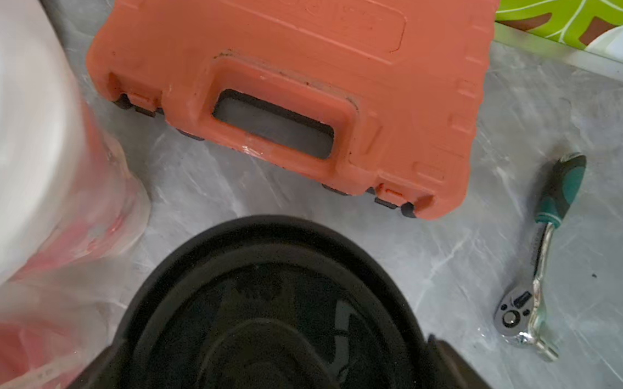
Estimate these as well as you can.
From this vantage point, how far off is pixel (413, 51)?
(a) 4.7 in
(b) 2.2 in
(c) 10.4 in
c
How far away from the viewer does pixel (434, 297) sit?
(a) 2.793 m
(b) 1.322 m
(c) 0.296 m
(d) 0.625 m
c
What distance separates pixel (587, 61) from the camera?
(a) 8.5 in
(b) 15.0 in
b
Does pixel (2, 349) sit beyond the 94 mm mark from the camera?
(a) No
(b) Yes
b
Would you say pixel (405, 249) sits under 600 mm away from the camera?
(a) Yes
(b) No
a
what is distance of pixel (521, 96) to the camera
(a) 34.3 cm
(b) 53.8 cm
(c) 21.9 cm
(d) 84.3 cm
a
